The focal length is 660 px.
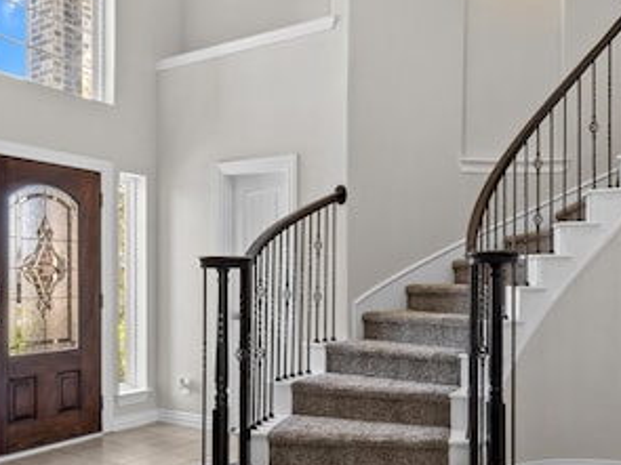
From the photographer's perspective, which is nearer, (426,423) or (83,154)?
(426,423)

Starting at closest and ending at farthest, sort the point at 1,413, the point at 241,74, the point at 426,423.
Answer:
the point at 426,423, the point at 1,413, the point at 241,74

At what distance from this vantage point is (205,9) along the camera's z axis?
605 centimetres

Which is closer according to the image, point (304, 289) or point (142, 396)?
point (304, 289)

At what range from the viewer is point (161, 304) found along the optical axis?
5689mm

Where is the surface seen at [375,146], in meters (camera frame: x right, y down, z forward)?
(0.48, -0.61, 4.80)

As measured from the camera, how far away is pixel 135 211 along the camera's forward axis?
573 centimetres

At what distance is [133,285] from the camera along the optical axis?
5641 mm

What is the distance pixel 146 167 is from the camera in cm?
572

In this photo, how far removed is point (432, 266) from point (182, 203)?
2.19 meters

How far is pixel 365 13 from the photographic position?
4843 mm

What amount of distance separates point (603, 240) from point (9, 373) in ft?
13.0

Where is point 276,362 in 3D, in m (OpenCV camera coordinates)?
(-0.21, 0.85, 4.24)

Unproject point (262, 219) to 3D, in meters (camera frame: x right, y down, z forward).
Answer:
(-0.38, -0.09, 5.31)

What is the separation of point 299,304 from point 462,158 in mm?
1681

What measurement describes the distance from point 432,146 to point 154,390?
3080 mm

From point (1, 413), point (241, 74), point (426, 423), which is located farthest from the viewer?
point (241, 74)

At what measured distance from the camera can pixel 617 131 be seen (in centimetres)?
490

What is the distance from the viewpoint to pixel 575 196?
16.1ft

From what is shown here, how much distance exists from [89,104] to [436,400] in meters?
3.56

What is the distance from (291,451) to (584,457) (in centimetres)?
179

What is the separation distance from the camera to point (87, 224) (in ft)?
17.0
